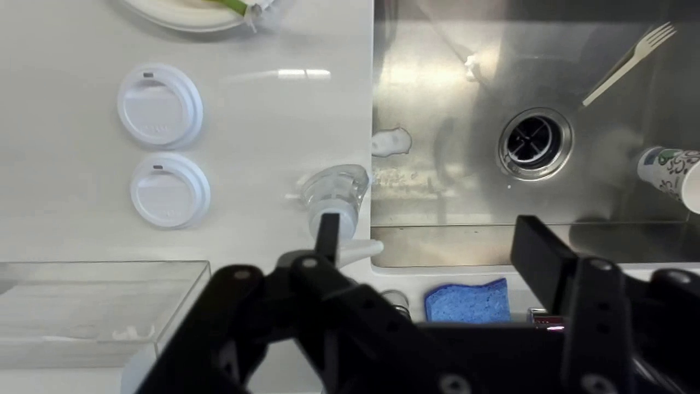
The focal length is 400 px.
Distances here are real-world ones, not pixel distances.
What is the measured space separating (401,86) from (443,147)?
120 millimetres

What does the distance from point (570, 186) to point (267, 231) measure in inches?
20.28

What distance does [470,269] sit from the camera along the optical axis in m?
0.619

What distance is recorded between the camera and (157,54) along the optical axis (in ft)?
1.405

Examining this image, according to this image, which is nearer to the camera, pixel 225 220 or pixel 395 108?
pixel 225 220

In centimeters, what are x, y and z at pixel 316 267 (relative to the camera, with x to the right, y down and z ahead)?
(-1.1, 2.1, 12.2)

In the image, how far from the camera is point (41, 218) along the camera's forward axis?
1.588ft

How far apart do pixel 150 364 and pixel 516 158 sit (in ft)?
1.984

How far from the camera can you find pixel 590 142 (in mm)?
659

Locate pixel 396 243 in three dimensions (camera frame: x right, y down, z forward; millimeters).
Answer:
(72, 74, 663)

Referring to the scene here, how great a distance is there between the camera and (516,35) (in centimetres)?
59.5

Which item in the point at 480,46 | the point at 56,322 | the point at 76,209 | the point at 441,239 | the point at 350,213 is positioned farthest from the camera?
the point at 441,239

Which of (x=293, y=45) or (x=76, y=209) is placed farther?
(x=76, y=209)

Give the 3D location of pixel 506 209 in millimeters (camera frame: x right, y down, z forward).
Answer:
(263, 19, 688)

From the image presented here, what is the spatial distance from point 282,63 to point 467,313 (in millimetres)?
449

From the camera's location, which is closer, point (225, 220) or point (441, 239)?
point (225, 220)

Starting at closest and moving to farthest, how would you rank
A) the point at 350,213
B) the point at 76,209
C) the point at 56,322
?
the point at 350,213 → the point at 56,322 → the point at 76,209

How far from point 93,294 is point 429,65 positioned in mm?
544

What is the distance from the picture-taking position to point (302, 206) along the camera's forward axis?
487mm

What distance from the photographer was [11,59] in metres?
0.427

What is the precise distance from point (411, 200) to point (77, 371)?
494mm

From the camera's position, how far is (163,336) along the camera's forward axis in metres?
0.381

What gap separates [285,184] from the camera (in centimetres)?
47.8
